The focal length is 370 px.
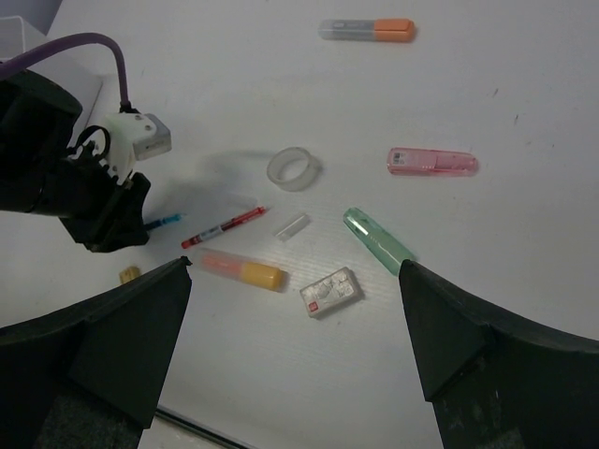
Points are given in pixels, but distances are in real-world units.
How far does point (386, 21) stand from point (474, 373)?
17.34 inches

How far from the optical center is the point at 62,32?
2.277ft

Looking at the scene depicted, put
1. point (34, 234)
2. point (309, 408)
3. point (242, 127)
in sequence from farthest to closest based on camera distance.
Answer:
point (34, 234)
point (242, 127)
point (309, 408)

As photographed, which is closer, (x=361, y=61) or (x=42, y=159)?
(x=42, y=159)

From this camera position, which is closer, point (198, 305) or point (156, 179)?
point (198, 305)

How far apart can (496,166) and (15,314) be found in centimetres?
65.8

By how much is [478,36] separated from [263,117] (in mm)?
261

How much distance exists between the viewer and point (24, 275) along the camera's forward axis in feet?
1.780

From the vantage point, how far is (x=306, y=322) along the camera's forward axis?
374 mm

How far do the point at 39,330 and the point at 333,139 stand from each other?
0.374 m

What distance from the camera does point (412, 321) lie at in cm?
13.2

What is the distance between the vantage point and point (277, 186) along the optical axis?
43.1 cm

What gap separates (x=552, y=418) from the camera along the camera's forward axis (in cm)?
6.0

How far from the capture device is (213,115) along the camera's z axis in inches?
19.53

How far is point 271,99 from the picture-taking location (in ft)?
1.539

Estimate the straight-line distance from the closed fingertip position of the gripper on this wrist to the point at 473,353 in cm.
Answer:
8.0

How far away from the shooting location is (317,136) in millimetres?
430

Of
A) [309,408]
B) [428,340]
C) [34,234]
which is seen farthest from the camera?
[34,234]

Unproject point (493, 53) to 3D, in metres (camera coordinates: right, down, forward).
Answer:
(0.195, -0.177, 0.382)

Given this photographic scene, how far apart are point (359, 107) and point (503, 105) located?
14.8 centimetres

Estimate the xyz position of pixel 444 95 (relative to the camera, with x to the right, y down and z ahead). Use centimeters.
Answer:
(14.5, -13.4, 38.9)

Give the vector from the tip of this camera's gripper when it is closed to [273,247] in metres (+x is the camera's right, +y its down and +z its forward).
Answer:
(-0.032, 0.009, 0.261)

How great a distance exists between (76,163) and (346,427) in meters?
0.357

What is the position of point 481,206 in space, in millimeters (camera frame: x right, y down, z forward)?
(164, -15, 345)

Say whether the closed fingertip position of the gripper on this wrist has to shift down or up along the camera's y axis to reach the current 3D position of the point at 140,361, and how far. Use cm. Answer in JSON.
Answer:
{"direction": "down", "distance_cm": 2.2}

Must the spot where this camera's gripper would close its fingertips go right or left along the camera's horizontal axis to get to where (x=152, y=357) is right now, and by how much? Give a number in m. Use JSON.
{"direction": "left", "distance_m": 0.043}

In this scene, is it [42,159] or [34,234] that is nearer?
[42,159]
